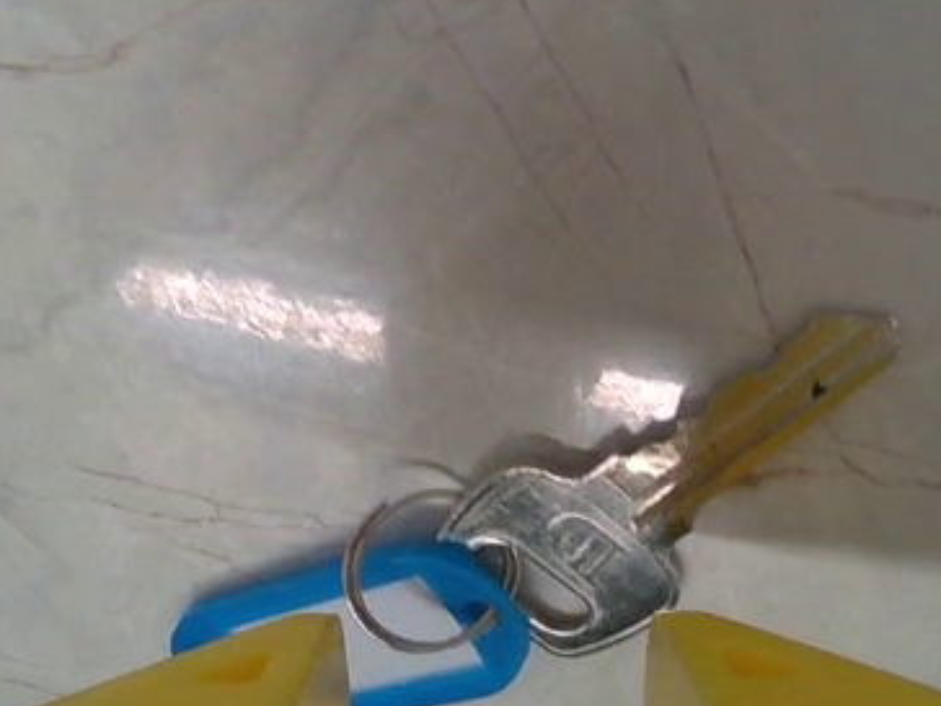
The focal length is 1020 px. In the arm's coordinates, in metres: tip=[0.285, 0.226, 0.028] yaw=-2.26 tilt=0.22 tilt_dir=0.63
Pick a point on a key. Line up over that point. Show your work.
Key: at (601, 526)
Where the gripper would land: (525, 549)
Error right in the image ≈ 0.007 m
Error up in the image ≈ 0.004 m
Image right, in the arm's axes = (cos(yaw), sin(yaw)) = (cos(-2.26), sin(-2.26)) = (-0.636, -0.772)
Image up, in the arm's axes = (-sin(yaw), cos(yaw)) = (0.772, -0.636)
Move = error right · image right + error up · image up = 0.007 · (-0.636, -0.772) + 0.004 · (0.772, -0.636) = (-0.001, -0.008) m
Goal = tip + move = (0.285, 0.226) + (-0.001, -0.008) = (0.284, 0.218) m
Distance to move = √((-0.001)² + (-0.008)²) = 0.008 m
Already lined up (within 0.02 m)? 0.008 < 0.02, so yes
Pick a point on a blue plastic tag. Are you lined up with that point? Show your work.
Blue plastic tag: at (427, 588)
Where the gripper would land: (525, 549)
Error right in the image ≈ -0.011 m
Error up in the image ≈ -0.007 m
Image right, in the arm's axes = (cos(yaw), sin(yaw)) = (cos(-2.26), sin(-2.26)) = (-0.636, -0.772)
Image up, in the arm's axes = (-sin(yaw), cos(yaw)) = (0.772, -0.636)
Move = error right · image right + error up · image up = -0.011 · (-0.636, -0.772) + (-0.007) · (0.772, -0.636) = (0.002, 0.013) m
Goal = tip + move = (0.285, 0.226) + (0.002, 0.013) = (0.287, 0.239) m
Distance to move = √(0.002² + 0.013²) = 0.013 m
Lined up (within 0.02 m)? 0.013 < 0.02, so yes
